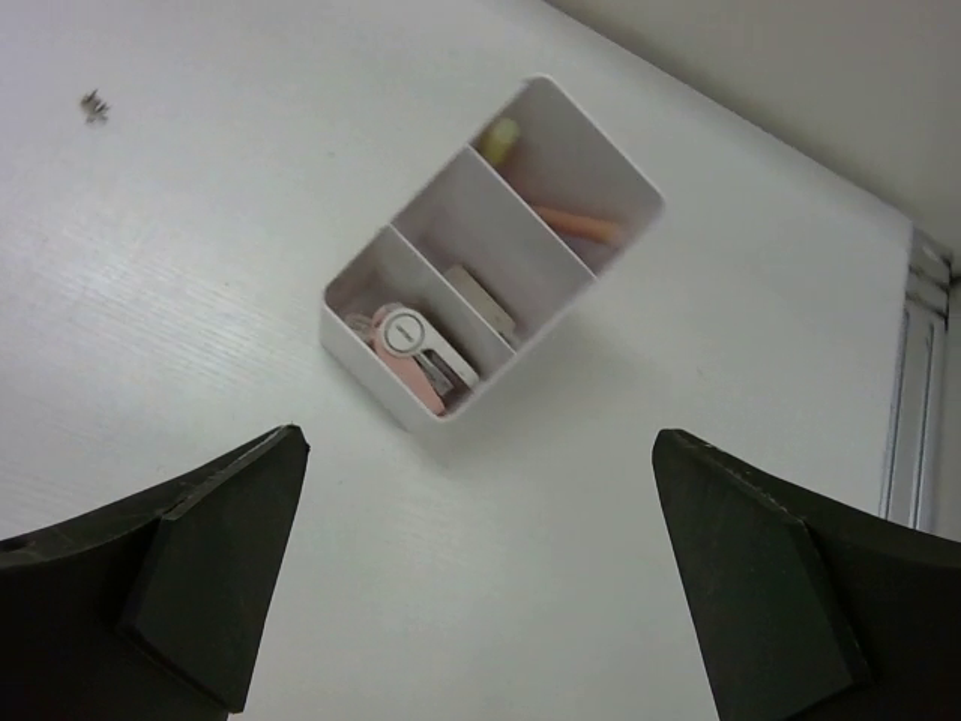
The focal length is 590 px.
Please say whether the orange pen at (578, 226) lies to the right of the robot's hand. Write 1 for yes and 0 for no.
1
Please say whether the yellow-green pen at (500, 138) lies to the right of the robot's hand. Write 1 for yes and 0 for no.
1
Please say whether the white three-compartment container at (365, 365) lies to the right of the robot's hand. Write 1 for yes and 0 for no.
0
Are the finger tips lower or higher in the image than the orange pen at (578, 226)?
lower
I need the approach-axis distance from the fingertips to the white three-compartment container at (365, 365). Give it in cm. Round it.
12 centimetres
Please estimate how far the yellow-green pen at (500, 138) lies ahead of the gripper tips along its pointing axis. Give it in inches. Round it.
8 inches
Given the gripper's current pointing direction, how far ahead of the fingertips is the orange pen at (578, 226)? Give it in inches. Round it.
7 inches
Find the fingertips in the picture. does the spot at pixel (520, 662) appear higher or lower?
lower
